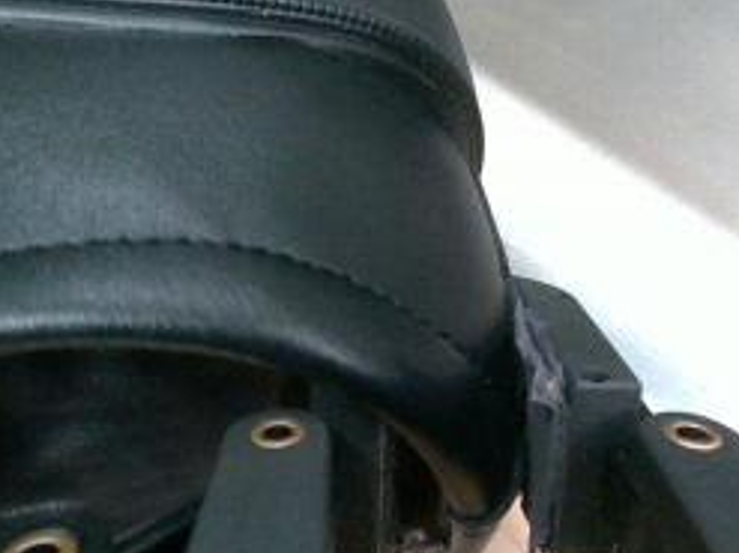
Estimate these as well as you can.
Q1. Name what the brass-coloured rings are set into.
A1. The dark gripper parts

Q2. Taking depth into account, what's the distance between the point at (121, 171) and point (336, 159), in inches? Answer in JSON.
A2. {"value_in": 1}

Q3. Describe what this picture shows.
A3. A close-up of a curved, shiny black leather-like item with a line of stitching, with dark gripper parts fitted with brass-coloured rings in front of it and a bright white area behind it to the right.

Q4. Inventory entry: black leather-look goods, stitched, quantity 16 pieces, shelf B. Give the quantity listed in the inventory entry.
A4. The listed quantity is 16 pieces.

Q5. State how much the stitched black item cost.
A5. I can't tell its price from the photo.

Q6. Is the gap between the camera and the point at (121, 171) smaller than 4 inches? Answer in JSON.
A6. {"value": true}

